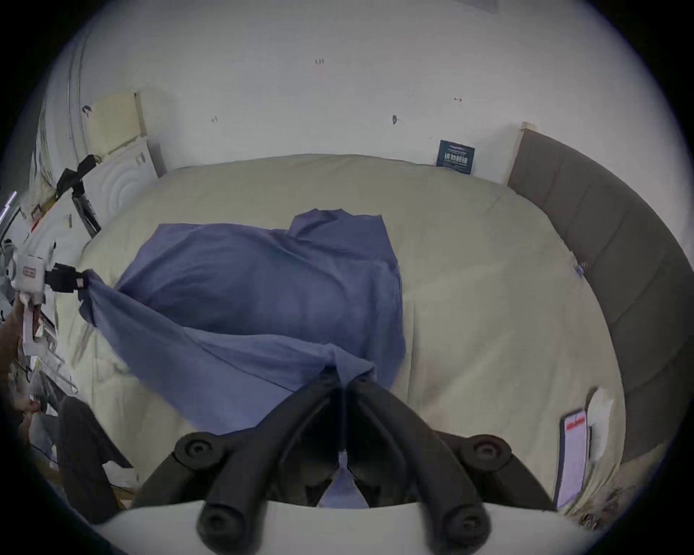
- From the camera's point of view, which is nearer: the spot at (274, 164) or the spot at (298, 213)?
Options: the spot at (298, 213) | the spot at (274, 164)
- the spot at (298, 213)
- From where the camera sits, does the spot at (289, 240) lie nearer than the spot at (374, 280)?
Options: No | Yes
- No
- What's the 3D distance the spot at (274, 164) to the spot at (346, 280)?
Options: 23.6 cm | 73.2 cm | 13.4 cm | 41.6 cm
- 73.2 cm
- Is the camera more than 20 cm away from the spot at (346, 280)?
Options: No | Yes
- Yes
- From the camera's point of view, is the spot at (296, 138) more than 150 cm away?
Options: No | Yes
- No
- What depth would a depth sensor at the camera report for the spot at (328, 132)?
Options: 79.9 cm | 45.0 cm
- 79.9 cm
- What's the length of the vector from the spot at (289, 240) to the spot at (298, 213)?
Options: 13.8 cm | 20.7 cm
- 13.8 cm
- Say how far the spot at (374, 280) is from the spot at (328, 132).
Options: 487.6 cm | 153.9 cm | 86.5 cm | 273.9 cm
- 86.5 cm
